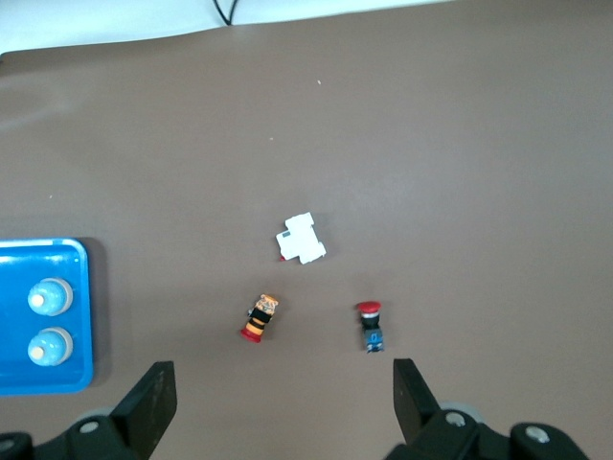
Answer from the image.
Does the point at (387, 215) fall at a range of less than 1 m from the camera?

Yes.

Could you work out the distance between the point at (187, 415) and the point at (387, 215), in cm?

About 49.9 cm.

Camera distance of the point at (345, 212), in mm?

About 641 mm.

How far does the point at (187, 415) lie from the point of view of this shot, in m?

About 0.652 m.

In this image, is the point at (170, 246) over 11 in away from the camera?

Yes.

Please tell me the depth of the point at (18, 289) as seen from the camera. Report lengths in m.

About 0.652 m.

